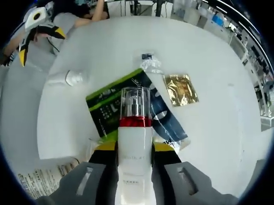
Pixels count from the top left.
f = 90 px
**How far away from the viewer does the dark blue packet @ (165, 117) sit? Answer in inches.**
5.3 in.

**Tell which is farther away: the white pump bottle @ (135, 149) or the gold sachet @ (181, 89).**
The gold sachet, it's more distant.

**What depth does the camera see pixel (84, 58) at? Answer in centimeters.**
It's roughly 18.8 cm from the lens.

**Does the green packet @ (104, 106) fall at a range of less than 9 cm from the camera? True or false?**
False.

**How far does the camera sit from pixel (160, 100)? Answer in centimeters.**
Approximately 14.3 cm.

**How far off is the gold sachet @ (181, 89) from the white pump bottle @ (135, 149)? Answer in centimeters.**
The distance is about 13.4 cm.

